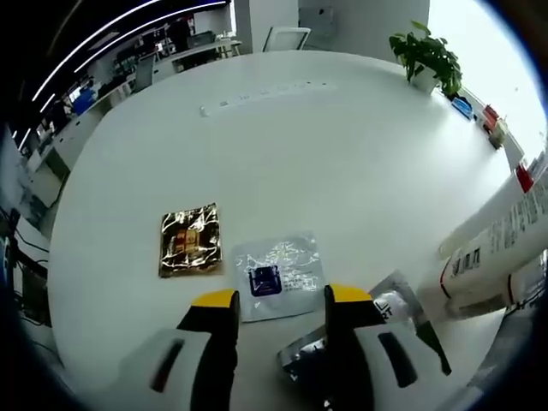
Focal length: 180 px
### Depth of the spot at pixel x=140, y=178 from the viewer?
~19.4cm

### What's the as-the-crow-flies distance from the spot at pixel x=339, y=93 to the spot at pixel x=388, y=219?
~29.5cm

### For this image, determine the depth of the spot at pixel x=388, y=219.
~15.3cm

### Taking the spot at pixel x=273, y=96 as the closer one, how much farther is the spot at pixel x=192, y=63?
~167.5cm

